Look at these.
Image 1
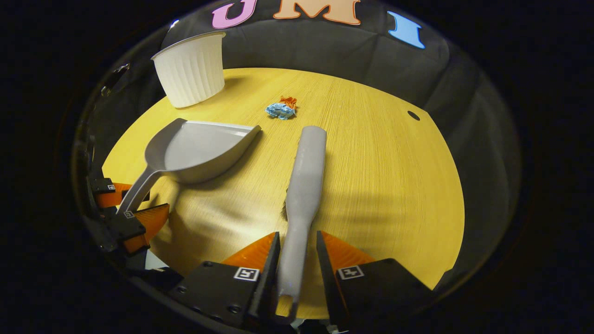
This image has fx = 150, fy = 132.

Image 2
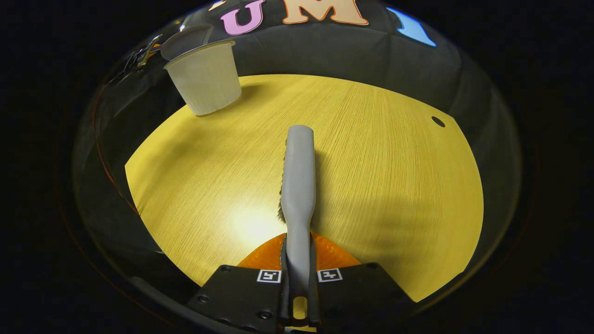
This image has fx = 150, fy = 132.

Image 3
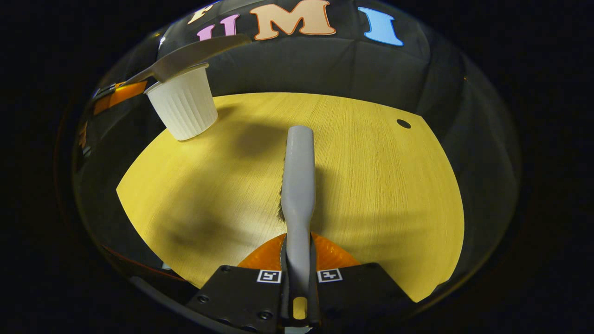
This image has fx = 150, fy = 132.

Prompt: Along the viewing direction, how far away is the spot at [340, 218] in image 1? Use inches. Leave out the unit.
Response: 6.8

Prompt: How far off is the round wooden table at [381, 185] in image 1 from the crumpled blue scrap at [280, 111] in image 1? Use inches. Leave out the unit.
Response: 8.8

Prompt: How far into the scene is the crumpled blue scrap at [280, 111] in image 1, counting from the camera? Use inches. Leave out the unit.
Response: 10.0

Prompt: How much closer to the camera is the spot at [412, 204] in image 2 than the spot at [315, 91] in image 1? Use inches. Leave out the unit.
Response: 7.4

